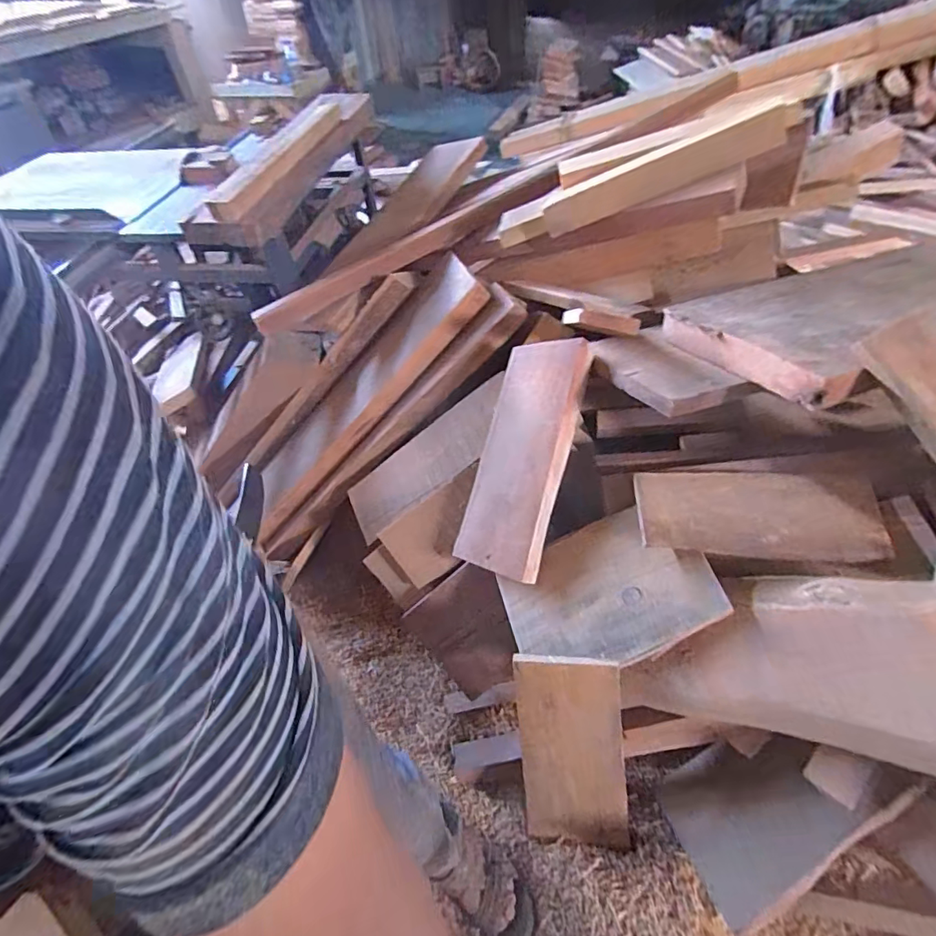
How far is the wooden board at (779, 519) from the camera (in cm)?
81.3
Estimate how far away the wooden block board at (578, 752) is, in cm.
83.9
